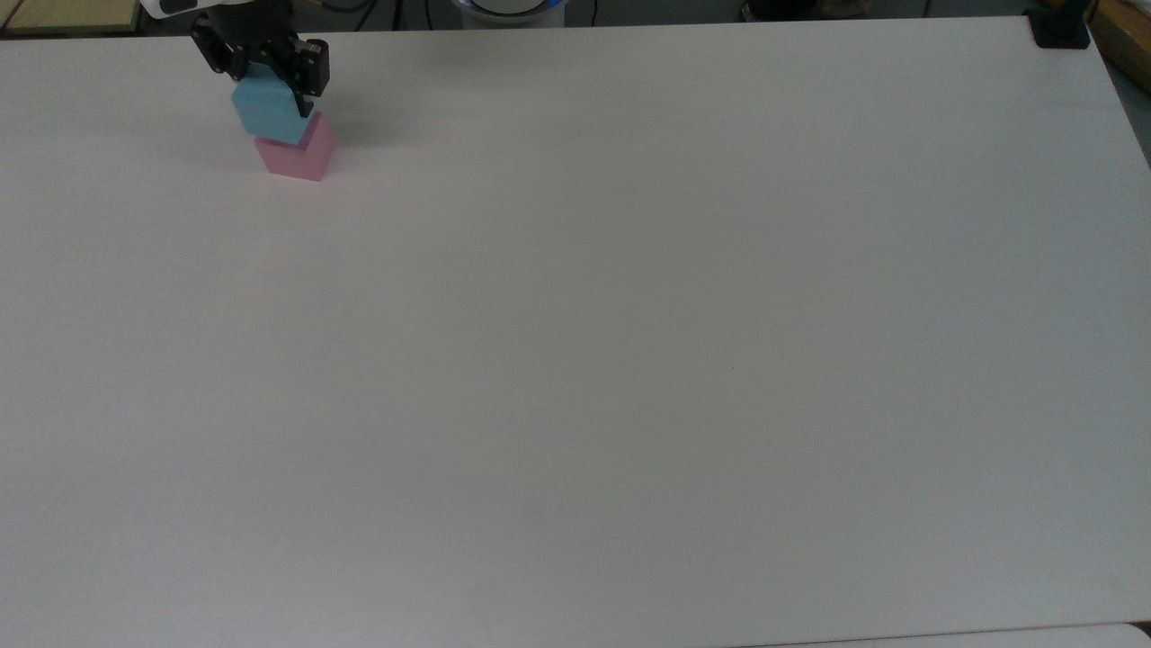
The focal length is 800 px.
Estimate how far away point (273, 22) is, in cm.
76.8
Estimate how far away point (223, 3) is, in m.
0.72
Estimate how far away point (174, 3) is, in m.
0.70
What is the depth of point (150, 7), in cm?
69.2
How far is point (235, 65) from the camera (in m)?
0.83
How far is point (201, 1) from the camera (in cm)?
71.0
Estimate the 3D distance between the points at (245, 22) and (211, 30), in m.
0.09
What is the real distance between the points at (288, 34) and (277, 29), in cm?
2.0
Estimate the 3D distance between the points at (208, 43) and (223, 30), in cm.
7.8
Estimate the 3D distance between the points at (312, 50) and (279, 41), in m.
0.03
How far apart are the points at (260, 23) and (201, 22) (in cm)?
10.1
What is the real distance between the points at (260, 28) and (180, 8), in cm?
7.4
